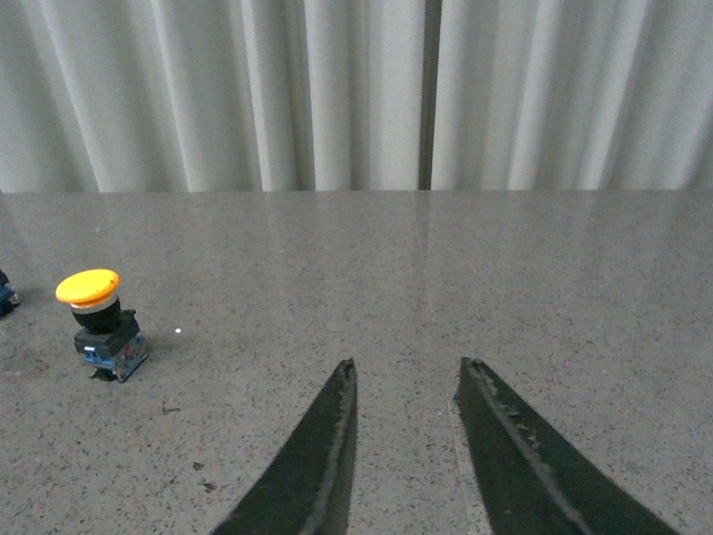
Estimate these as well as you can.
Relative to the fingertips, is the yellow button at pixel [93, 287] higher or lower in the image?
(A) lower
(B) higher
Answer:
B
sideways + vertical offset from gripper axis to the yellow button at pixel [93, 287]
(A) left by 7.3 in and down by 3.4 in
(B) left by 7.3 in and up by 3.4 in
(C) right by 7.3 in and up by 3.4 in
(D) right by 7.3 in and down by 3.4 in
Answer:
A
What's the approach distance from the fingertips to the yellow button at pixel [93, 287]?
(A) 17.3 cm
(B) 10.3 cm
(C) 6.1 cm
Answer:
A
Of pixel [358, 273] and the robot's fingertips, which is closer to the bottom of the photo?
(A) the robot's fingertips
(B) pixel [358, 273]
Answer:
A
